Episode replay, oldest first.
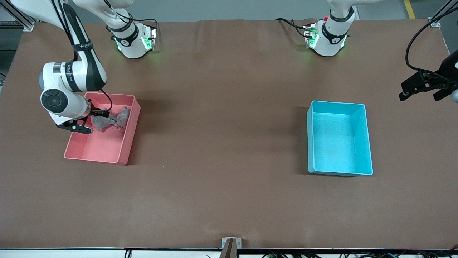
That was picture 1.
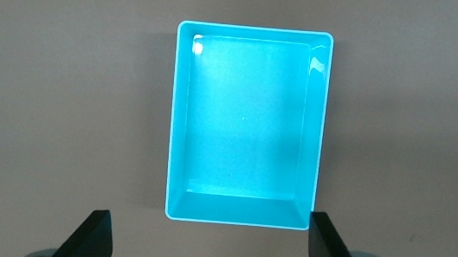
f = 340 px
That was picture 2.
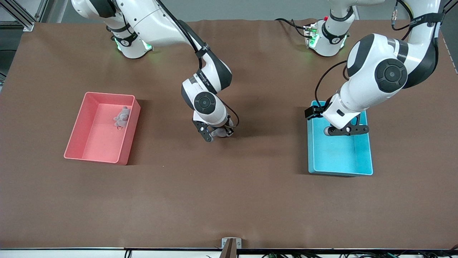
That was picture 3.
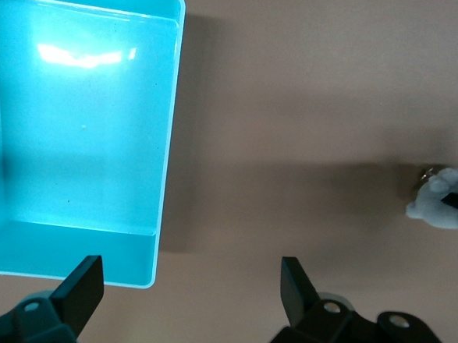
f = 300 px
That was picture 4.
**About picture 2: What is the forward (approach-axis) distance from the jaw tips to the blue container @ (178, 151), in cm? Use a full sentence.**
Along the gripper's pointing direction, the blue container @ (178, 151) lies ahead of the fingertips by 42.4cm.

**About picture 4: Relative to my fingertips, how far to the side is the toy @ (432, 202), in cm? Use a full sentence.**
Taken left-right from the claw, the toy @ (432, 202) is located 30.5cm to the right.

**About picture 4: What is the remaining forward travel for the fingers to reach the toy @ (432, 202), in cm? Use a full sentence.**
The along-axis distance from the fingertips to the toy @ (432, 202) works out to 23.4cm.

